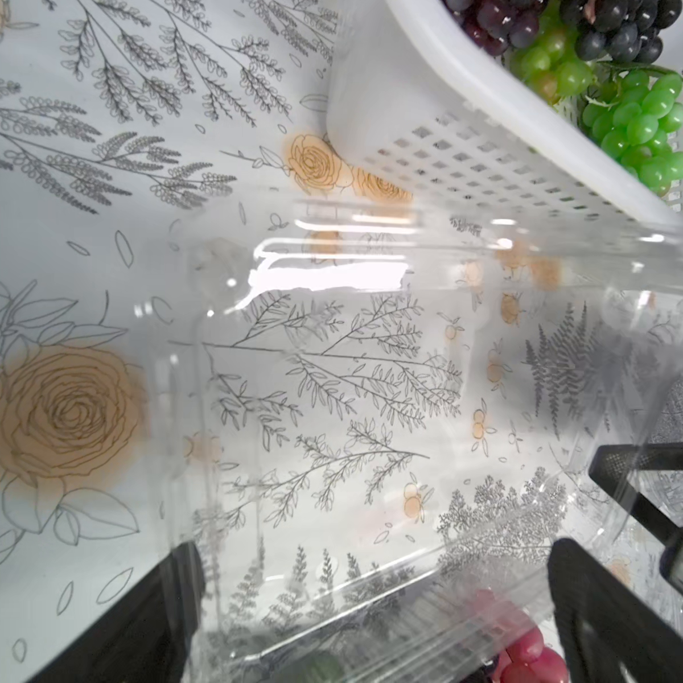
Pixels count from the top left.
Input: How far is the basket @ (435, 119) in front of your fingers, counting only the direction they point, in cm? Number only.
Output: 9.1
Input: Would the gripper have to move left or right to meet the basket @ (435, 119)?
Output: right
